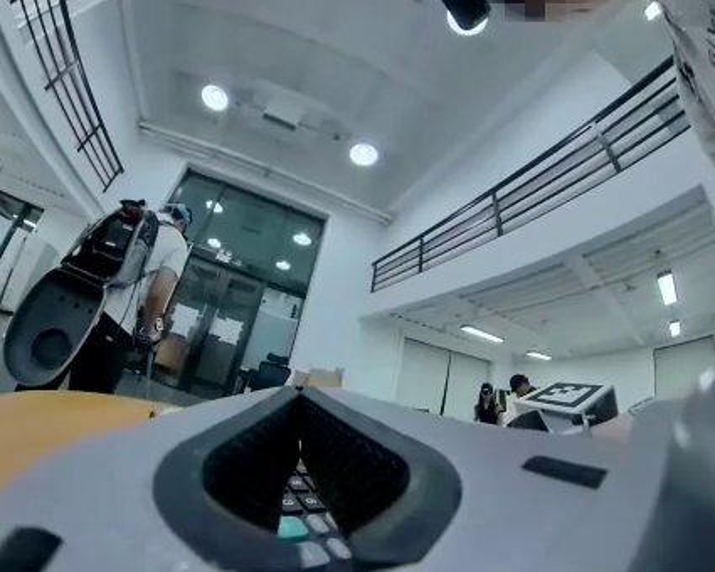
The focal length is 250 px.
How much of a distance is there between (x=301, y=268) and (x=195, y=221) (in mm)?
2492

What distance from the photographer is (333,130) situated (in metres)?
4.406

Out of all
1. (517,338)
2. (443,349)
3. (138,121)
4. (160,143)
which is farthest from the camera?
(443,349)

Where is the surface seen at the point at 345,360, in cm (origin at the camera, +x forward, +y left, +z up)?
(521.8, 21.4, -155.0)

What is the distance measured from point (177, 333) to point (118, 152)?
145.57 inches

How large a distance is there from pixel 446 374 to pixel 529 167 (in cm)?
513.2

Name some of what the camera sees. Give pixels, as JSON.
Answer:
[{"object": "calculator", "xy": [300, 517]}]

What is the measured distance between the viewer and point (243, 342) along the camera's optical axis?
4497mm

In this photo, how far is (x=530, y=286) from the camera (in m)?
3.472

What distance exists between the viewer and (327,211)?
5.682 metres

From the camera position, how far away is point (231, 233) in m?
4.755

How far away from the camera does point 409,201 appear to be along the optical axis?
5741 mm

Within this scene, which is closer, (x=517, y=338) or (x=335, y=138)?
(x=335, y=138)

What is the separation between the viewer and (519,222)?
124.08 inches

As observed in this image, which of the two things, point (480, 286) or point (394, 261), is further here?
point (394, 261)

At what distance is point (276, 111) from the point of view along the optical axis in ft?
11.894

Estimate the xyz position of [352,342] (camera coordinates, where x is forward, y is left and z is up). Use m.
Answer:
(5.372, 0.088, -1.190)

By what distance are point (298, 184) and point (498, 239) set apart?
410.6cm
